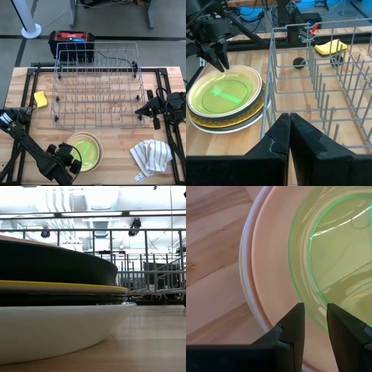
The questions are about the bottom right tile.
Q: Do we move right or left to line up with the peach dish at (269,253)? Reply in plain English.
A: Compared with the jaws, the peach dish at (269,253) is off to the left.
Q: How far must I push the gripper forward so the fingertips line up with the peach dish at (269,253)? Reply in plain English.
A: Along the tool axis, the peach dish at (269,253) sits beyond the tool tip by 2.9 cm.
